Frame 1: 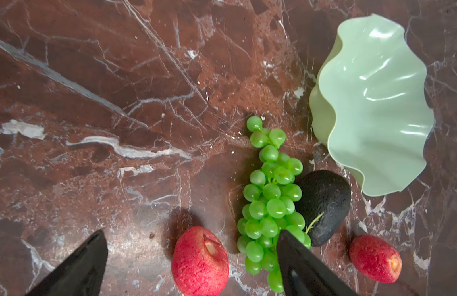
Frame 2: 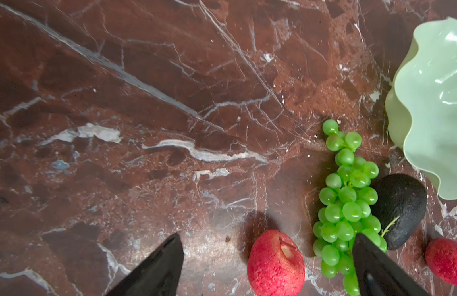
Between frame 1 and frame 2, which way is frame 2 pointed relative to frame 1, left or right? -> left
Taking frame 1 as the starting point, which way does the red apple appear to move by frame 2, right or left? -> right
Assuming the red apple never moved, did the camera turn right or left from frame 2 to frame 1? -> right
